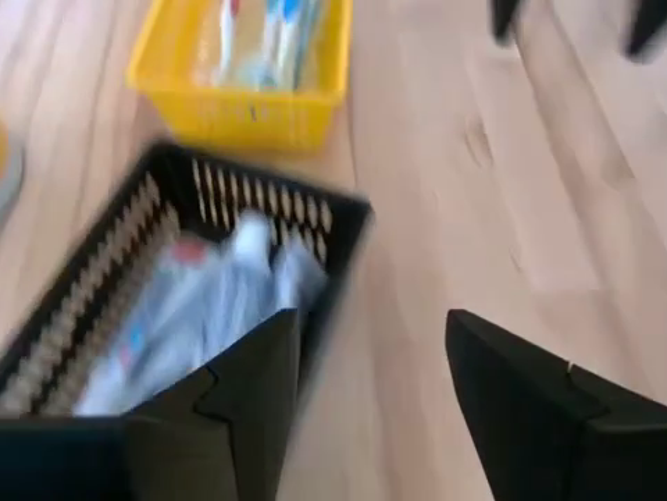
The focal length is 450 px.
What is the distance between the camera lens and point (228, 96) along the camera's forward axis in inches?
8.91

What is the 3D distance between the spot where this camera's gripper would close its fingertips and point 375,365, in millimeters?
115

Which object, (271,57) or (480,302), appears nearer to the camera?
(480,302)

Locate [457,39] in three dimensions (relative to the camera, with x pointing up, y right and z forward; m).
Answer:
(0.159, 0.094, 0.339)

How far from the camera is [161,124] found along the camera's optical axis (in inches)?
11.18

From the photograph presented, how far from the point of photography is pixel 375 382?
214 millimetres

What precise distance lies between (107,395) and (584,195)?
27.8cm

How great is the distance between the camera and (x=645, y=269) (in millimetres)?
253

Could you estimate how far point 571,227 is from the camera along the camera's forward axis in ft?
0.86

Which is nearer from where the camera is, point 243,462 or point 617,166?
point 243,462

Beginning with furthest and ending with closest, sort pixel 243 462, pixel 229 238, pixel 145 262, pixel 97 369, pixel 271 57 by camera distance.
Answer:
pixel 271 57 > pixel 229 238 > pixel 145 262 > pixel 97 369 > pixel 243 462

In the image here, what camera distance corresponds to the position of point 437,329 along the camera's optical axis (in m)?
0.23

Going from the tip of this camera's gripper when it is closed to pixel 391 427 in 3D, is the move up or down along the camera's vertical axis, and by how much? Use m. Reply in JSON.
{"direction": "down", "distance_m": 0.061}

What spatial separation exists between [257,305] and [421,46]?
0.24 meters

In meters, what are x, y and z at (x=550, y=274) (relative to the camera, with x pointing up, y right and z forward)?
(-0.013, 0.120, 0.247)

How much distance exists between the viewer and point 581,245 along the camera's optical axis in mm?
258

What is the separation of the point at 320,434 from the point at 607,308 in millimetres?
166

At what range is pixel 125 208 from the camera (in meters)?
0.20

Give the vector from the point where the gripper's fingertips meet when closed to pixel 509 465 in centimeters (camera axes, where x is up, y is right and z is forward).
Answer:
(-1.7, 2.0, -3.3)

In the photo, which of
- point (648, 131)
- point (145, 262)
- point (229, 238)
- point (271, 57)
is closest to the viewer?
point (145, 262)

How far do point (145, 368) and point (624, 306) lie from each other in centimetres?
24.2

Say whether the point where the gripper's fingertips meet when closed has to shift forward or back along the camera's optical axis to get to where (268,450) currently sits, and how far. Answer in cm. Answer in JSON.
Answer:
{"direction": "back", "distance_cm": 3.1}

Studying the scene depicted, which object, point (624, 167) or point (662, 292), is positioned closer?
point (662, 292)

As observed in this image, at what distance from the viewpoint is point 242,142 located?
0.26 meters

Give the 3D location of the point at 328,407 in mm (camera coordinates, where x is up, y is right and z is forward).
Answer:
(-72, -2, 207)

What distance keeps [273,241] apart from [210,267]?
34mm

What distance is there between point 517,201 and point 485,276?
0.06 metres
